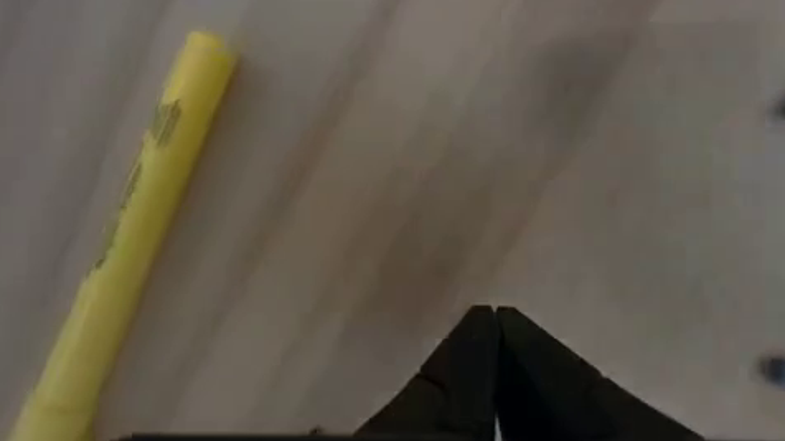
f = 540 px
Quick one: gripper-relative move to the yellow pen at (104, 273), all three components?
7.4 cm left; 1.7 cm up; 0.7 cm back
